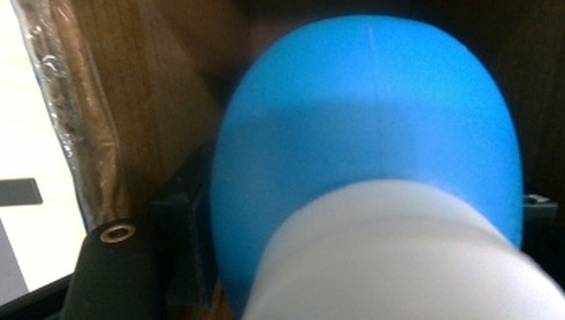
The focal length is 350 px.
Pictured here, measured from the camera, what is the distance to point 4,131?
0.262 meters

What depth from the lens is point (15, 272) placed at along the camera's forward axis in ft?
1.026

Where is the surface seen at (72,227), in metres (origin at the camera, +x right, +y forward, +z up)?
(-0.167, 0.289, -0.053)

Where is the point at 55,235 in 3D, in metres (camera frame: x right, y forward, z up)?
(-0.182, 0.293, -0.060)

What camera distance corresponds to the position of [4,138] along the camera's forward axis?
0.264 metres

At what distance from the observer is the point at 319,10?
0.693 feet

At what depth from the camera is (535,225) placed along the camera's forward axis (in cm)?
8.4

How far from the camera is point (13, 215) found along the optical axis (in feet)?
0.949

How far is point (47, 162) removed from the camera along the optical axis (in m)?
0.268

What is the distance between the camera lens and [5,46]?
23.8cm

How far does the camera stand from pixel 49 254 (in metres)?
0.301

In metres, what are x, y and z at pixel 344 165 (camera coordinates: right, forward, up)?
(0.013, 0.071, -0.001)
